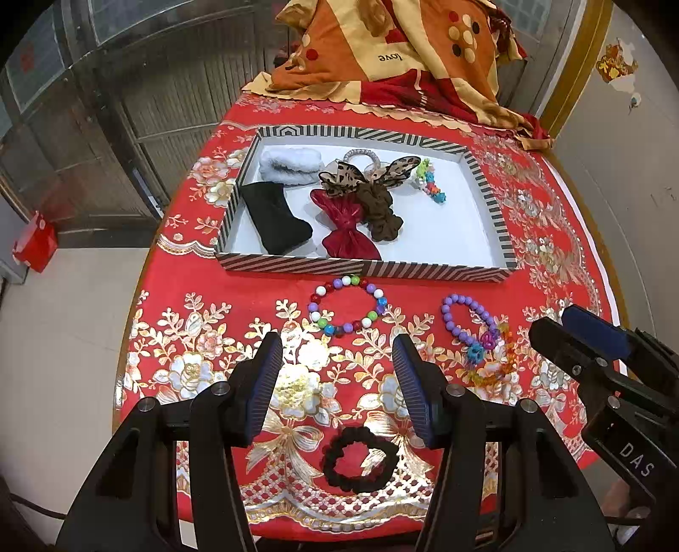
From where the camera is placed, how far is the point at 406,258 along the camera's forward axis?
0.926 feet

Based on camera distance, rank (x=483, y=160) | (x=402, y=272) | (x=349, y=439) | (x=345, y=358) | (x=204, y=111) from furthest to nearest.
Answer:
(x=204, y=111) > (x=483, y=160) > (x=402, y=272) > (x=345, y=358) > (x=349, y=439)

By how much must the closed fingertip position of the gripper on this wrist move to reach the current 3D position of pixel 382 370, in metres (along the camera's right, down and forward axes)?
(0.044, 0.052, 0.099)

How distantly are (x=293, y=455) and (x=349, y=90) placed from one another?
59.0 cm

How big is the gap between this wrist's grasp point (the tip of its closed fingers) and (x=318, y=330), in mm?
115

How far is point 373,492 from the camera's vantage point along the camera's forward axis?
0.175 m

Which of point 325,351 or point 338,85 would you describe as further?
point 338,85

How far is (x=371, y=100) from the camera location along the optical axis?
439 mm

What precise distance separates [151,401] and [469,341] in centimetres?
26.4

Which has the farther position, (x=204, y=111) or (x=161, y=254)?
(x=204, y=111)

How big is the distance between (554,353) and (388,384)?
0.514 ft

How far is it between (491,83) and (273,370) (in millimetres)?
838

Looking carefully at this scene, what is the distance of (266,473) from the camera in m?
0.179

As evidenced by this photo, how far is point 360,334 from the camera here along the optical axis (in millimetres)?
244

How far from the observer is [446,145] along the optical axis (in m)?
0.348

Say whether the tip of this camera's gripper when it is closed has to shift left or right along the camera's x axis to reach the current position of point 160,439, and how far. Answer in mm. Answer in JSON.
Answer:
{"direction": "left", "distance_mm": 53}

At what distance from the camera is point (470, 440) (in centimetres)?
5.4

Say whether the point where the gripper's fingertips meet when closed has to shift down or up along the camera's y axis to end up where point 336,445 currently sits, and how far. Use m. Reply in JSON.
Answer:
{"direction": "down", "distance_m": 0.110}

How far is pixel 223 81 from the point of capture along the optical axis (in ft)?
2.023

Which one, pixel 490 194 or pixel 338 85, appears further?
pixel 338 85

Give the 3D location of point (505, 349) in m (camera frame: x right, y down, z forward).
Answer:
(0.190, 0.080, 0.241)

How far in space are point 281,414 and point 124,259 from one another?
1.524m

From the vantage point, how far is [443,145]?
1.138 feet

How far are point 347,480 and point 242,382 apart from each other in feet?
0.569

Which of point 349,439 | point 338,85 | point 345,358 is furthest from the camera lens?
point 338,85

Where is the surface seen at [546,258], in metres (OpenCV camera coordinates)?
(0.324, -0.029, 0.306)

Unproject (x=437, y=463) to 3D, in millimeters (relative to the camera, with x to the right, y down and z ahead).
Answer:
(96, 176, 188)
